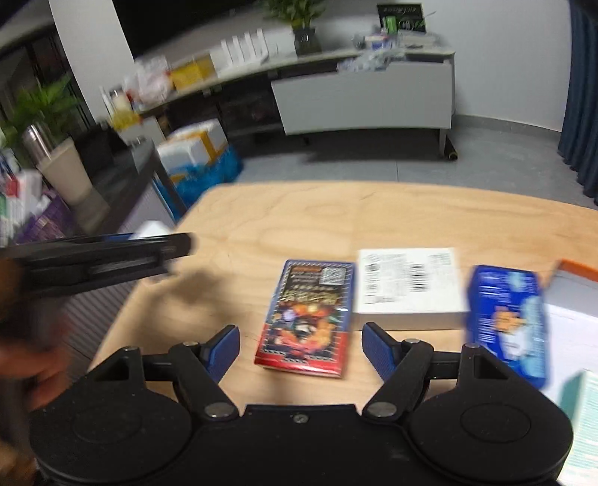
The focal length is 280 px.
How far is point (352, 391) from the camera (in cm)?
16.8
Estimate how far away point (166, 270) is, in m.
0.15
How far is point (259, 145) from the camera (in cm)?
134.3
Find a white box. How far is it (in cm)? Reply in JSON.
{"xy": [407, 284], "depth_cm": 18.2}
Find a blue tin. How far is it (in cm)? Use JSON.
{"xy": [508, 322], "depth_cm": 13.6}
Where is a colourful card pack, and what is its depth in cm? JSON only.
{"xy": [306, 314], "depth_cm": 19.3}
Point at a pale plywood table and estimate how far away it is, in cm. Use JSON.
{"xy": [373, 221], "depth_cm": 26.8}
